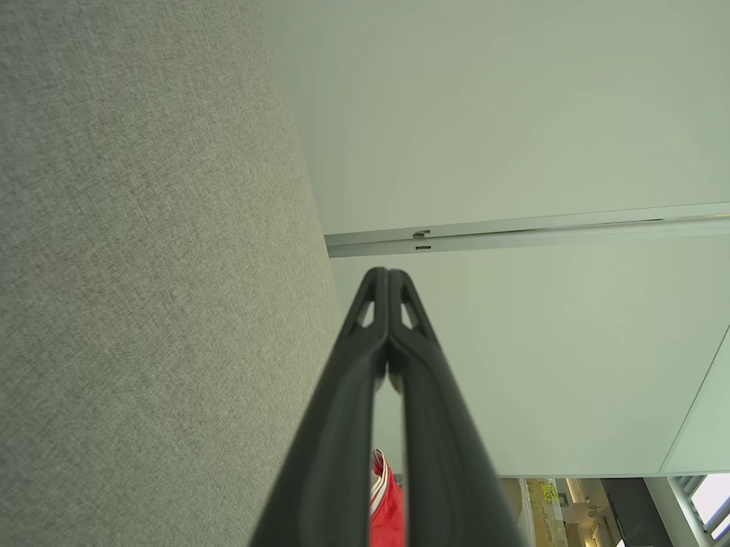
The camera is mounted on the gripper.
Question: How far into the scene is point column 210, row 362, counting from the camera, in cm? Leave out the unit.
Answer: 22.6

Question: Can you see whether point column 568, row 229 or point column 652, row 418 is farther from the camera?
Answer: point column 652, row 418

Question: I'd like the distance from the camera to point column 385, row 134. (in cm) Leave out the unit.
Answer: 67.0

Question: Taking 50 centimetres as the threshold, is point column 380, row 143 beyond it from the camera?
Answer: yes

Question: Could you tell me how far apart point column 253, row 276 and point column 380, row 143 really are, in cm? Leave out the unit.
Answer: 48.1

